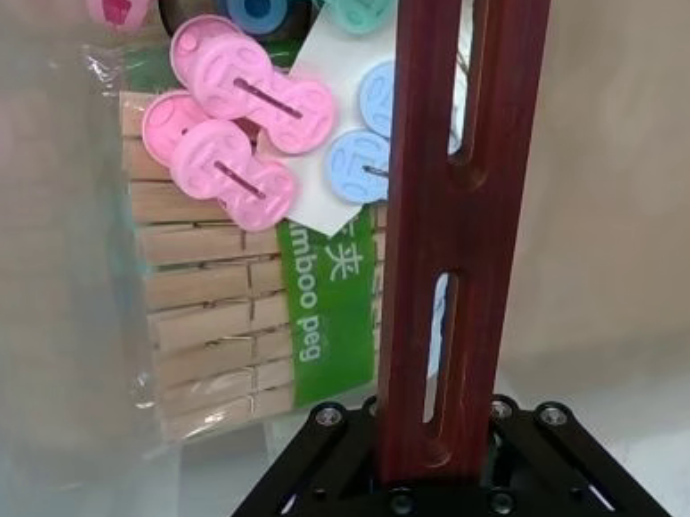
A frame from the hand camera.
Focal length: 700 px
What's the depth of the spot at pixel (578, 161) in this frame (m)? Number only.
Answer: 0.317
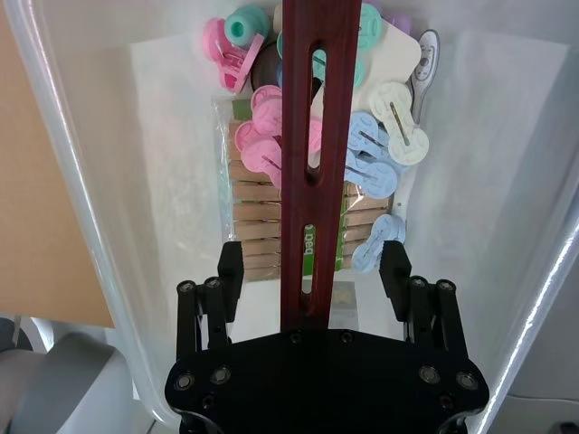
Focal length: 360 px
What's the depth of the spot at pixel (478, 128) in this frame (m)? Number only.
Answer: 0.257
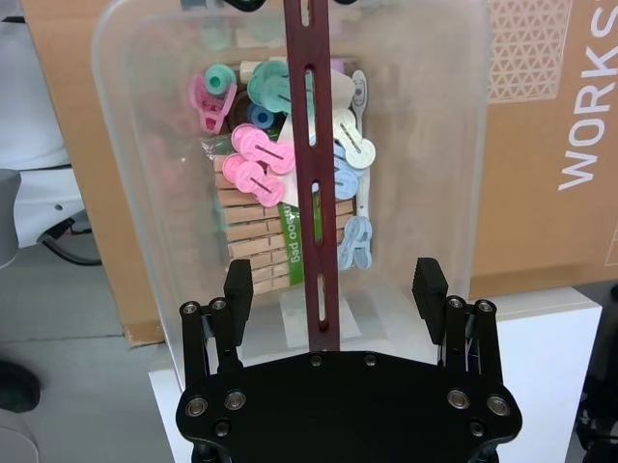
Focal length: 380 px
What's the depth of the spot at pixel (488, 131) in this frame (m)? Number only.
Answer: 0.366
